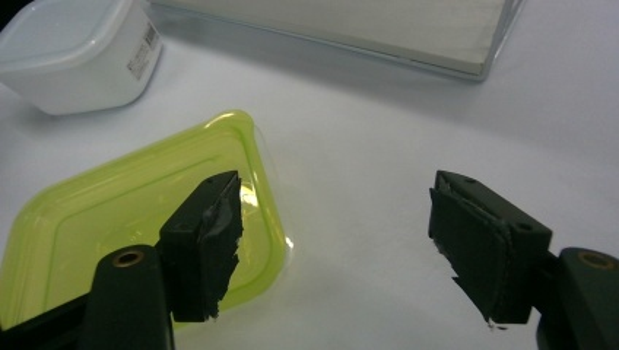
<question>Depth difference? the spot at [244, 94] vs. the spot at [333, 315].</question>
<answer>About 4 inches.</answer>
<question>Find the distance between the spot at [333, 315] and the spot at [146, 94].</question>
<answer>My estimate is 10 inches.</answer>
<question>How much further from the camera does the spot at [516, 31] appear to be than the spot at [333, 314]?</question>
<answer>3 inches farther.</answer>
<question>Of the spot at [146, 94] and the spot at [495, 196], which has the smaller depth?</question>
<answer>That would be the spot at [495, 196].</answer>
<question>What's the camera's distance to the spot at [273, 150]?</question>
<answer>Close to 9 inches.</answer>
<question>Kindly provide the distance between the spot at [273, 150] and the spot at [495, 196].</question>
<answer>Looks like 7 inches.</answer>
